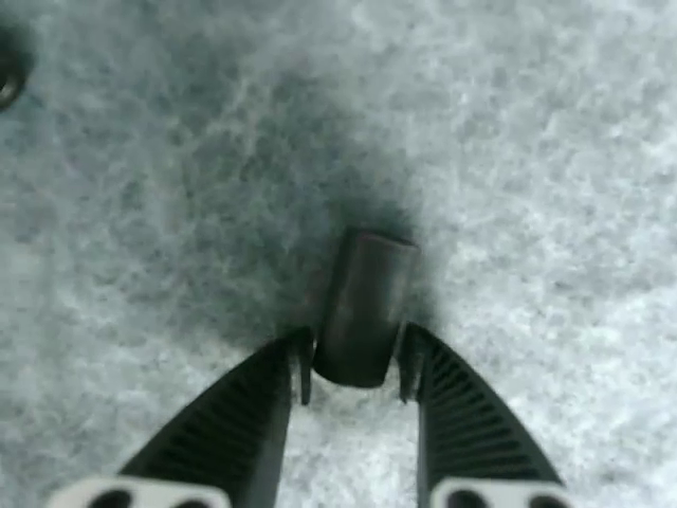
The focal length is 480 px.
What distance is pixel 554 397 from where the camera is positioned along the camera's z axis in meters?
0.14

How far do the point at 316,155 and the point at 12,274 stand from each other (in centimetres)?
8.3

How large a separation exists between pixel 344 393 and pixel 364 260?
4.2 cm

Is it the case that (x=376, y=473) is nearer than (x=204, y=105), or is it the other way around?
(x=204, y=105)

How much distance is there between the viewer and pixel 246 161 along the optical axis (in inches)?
4.71

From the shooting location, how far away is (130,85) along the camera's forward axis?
4.52 inches

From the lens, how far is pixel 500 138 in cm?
12.2

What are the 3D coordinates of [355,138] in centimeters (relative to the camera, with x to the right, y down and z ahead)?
(0.1, -2.9, 12.0)

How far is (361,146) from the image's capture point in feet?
0.39

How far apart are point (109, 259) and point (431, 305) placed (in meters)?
0.09

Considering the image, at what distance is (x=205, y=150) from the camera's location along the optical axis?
11.9 cm

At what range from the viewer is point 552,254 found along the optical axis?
0.422ft

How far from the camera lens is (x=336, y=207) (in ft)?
0.40

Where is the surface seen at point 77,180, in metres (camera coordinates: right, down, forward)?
(-0.068, -0.018, 0.119)

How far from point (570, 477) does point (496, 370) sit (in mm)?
41

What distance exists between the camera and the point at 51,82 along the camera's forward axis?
0.11m

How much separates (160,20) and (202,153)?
0.103ft

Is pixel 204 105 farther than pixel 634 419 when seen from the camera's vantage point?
No

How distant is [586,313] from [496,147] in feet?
0.17

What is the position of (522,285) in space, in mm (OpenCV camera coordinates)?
(46, 8, 130)
